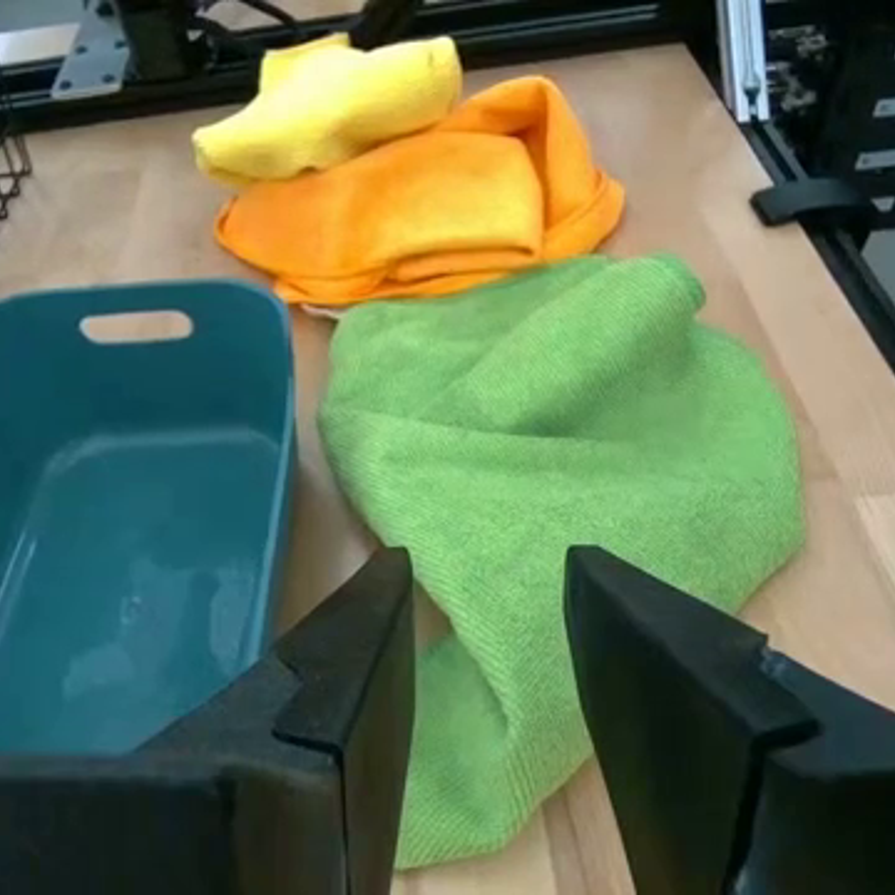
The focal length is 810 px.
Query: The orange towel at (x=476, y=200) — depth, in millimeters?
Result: 418 mm, roughly.
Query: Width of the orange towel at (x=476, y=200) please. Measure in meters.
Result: Something like 0.085 m.
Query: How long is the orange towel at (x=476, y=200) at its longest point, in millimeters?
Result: Around 183 mm, longest side.
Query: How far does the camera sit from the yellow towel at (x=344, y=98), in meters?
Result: It's about 0.401 m away.
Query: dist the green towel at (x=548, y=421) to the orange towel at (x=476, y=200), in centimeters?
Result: Just about 15.6 cm.
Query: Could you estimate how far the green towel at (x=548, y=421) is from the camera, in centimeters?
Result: Looks like 32.0 cm.
